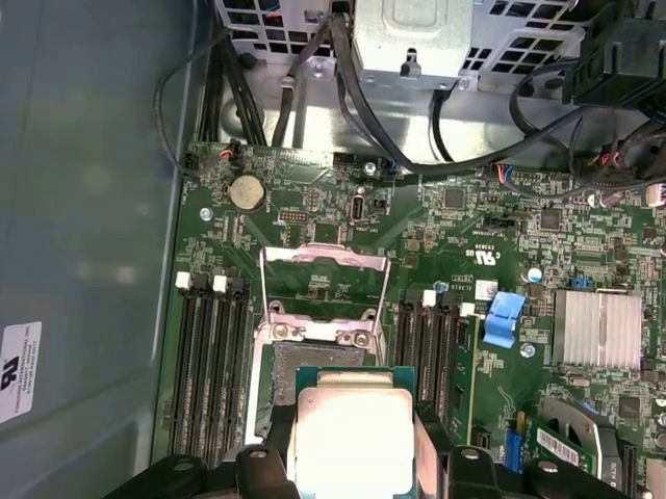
distance from camera to the round coin battery @ (247, 191)?
Answer:
roughly 240 mm
Which is closer to the camera if you compare the chip @ (349, 438) and the socket @ (313, 355)?
Answer:
the chip
Going by depth from the camera, is the ribbed metal heat sink @ (595, 327) the nearer one relative to the spot at pixel (315, 449)? Reply YES or NO.
Answer:
NO
Check whether the distance from the camera to the green circuit board @ (468, 239) exceeds 190 mm. Reply YES or NO.
Answer:
YES
Estimate the camera's range to the spot at pixel (495, 236).
Answer:
roughly 244 mm
Find which of the spot at pixel (18, 358) and the spot at pixel (521, 404) lies farther from the camera.
Answer:
the spot at pixel (521, 404)
How far apart, point to point, are the spot at pixel (495, 236) and the ribbed metal heat sink @ (595, 327)?
Answer:
roughly 74 mm
Estimate the distance from the camera to the spot at pixel (318, 84).
Answer:
roughly 266 mm
